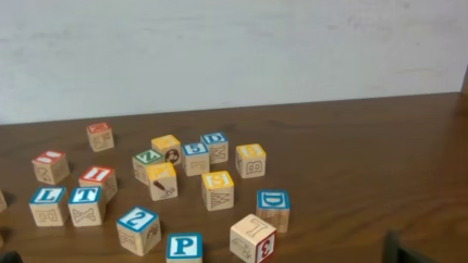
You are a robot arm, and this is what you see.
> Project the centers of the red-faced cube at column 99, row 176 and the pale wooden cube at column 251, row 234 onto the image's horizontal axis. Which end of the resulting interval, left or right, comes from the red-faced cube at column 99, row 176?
left
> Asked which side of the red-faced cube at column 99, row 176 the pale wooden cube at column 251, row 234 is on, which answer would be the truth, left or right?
right
